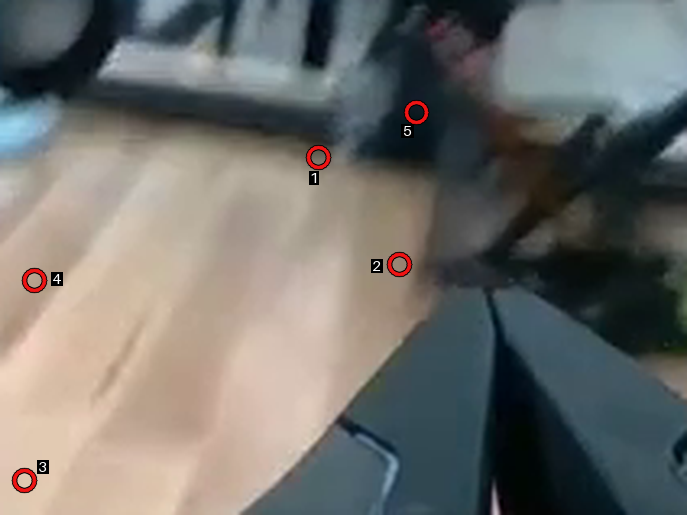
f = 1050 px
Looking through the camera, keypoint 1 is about 755mm away.
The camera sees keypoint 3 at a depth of 390mm.
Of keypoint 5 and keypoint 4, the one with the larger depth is keypoint 5.
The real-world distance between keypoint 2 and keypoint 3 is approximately 268mm.
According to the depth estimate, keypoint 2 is 601mm from the camera.
